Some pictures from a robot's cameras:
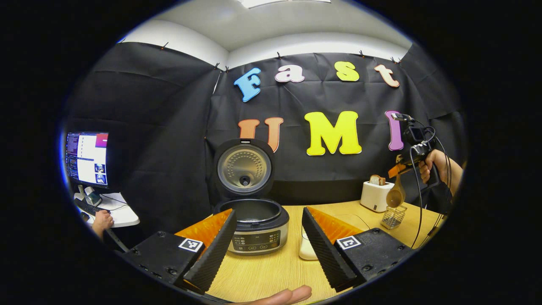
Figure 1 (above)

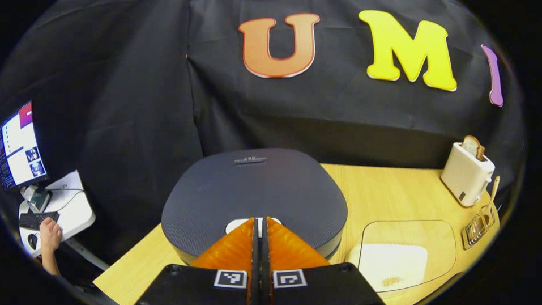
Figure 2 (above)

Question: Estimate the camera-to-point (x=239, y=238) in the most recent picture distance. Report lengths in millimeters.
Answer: 109 millimeters

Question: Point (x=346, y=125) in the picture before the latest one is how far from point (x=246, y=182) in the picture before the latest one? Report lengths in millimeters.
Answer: 631 millimeters

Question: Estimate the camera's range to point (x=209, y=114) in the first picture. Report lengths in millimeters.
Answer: 941 millimeters

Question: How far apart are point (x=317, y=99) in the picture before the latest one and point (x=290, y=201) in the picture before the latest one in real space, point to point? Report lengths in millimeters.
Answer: 730 millimeters

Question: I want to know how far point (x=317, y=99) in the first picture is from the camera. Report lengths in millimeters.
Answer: 730 millimeters

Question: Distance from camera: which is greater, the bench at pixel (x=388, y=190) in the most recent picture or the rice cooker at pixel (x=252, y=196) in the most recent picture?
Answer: the bench

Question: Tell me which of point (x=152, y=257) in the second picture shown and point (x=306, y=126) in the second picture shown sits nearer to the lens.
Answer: point (x=152, y=257) in the second picture shown

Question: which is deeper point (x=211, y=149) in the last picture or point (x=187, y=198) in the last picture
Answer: point (x=211, y=149) in the last picture

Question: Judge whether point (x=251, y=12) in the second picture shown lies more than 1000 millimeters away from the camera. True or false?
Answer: false

